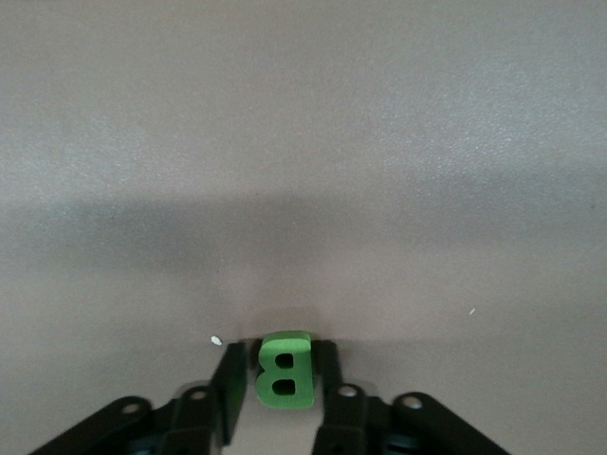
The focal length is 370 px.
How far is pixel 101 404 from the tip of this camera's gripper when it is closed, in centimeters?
8.5

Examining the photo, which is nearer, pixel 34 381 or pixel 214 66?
pixel 214 66

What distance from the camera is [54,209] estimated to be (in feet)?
0.513

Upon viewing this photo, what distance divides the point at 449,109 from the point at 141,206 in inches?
5.18

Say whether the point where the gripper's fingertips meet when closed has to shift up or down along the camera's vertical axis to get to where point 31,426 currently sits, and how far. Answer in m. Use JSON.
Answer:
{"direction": "down", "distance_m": 0.032}

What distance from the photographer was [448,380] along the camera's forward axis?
0.157 metres

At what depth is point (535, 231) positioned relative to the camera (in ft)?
0.486

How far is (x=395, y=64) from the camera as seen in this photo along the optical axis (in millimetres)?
143

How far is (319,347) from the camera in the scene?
0.157 m

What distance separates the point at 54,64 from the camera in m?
0.149

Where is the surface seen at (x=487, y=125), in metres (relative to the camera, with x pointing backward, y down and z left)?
(-0.144, -0.041, -0.072)

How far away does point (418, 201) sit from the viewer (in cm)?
14.9

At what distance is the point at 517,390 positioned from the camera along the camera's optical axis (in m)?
0.156

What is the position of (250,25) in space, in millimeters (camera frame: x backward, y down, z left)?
(-144, -80, 22)

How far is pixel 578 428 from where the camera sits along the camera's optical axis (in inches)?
6.18

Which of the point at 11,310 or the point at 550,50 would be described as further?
the point at 11,310

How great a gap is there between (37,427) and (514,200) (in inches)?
9.22

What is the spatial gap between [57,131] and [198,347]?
0.109 meters

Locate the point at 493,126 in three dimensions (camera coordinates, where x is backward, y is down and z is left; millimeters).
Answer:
(-144, -41, -74)

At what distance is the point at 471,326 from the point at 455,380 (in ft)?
0.082

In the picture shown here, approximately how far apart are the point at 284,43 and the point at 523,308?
0.146 metres

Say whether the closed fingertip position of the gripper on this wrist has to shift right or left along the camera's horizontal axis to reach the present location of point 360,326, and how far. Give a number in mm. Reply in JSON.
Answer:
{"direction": "right", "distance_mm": 34}

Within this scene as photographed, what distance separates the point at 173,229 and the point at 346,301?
0.260 feet

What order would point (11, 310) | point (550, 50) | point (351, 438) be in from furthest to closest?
point (11, 310) > point (550, 50) > point (351, 438)

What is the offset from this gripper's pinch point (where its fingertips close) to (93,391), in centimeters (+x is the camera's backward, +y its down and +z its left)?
(-0.2, 1.4, 8.6)

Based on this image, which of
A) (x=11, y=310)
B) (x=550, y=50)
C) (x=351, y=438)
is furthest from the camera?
(x=11, y=310)

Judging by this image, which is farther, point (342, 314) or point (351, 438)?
point (342, 314)
